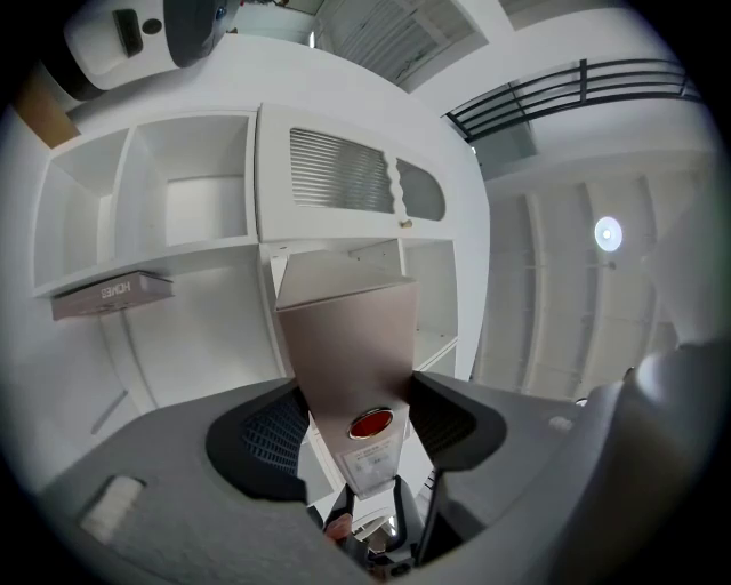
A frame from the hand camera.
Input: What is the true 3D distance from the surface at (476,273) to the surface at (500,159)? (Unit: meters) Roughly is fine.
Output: 3.0 m
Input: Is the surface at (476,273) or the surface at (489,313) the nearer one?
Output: the surface at (476,273)
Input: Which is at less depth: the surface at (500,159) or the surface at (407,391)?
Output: the surface at (407,391)
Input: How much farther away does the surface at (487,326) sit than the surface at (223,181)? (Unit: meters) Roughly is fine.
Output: 2.5 m
